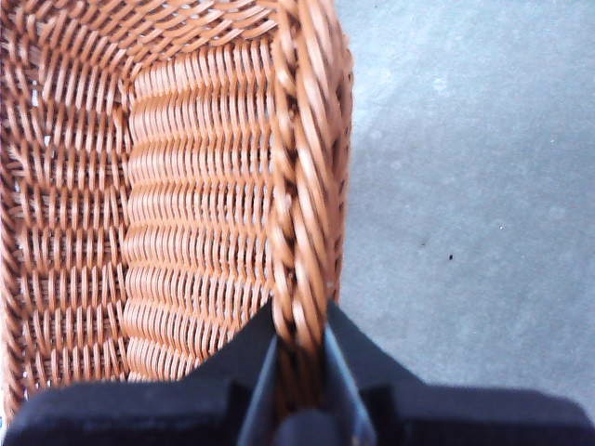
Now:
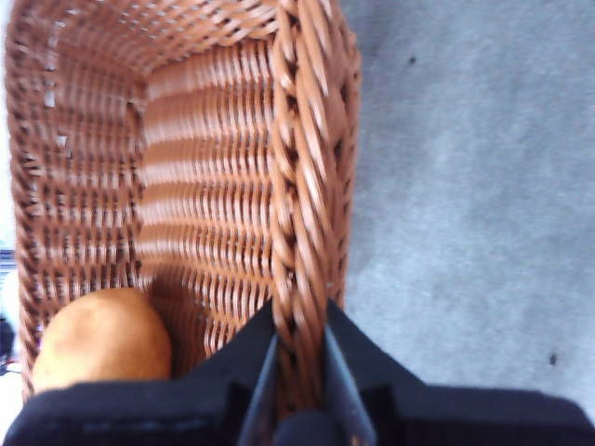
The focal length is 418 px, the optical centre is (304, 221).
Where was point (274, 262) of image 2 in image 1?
moved
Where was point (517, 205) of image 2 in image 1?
[514, 381]
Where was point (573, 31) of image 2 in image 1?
[560, 274]
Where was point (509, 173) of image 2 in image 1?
[511, 356]
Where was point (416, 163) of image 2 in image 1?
[444, 330]
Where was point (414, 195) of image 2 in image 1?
[439, 353]
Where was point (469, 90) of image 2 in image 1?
[488, 291]
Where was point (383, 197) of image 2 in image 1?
[414, 348]
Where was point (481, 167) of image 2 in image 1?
[491, 346]
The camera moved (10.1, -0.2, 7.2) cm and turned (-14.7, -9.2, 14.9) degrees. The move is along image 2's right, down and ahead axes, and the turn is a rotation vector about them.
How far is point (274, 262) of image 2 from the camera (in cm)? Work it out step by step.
Match in image 1: it moved, so can't triangulate
Depth ~ 9.9 cm
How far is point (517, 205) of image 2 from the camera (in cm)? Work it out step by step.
Match in image 1: (514, 381)
Lens distortion: small
With the camera's turn undone = (514, 381) rotated by (14.7, 9.2, -14.9) degrees = (616, 208)
Shift in x = 616 - 517 = 99 px
Pixels from centre = 616 - 304 = 312 px
Depth = (focal length * move right - pixels from centre * move ahead) / shift = (418 * 10.1 - 312 * 7.2) / 99 = (4221.8 - 2246.4) / 99 = 1975.4 / 99 = 20.0 cm
